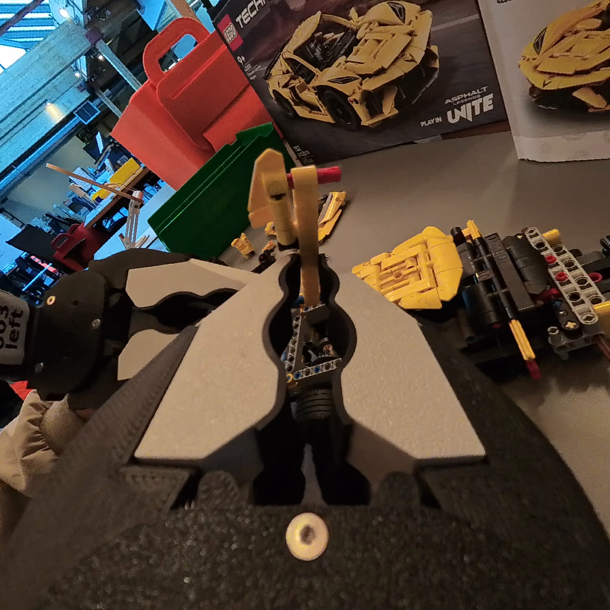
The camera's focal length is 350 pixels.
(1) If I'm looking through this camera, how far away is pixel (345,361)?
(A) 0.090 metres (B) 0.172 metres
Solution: A
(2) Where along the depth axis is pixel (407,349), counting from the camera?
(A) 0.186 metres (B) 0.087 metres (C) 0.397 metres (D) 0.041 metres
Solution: B
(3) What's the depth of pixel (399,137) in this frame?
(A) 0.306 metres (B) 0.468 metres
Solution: B
